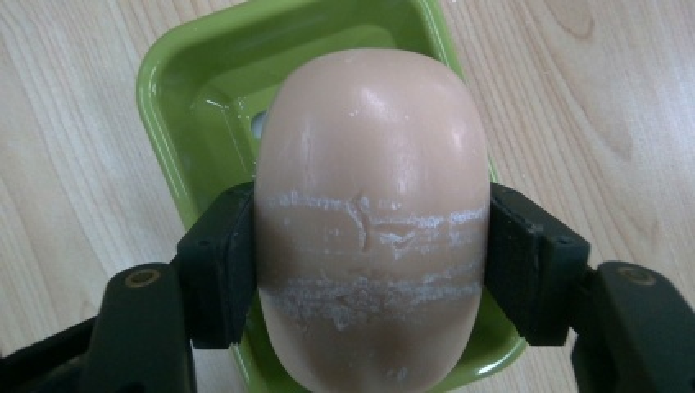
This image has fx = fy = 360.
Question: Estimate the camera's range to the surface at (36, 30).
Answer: 5.3 in

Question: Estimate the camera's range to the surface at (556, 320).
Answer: 2.8 in

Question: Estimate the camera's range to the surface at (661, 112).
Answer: 5.6 in

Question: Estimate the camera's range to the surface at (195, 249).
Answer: 2.6 in

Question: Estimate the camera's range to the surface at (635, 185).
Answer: 5.6 in

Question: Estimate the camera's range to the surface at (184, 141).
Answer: 4.2 in

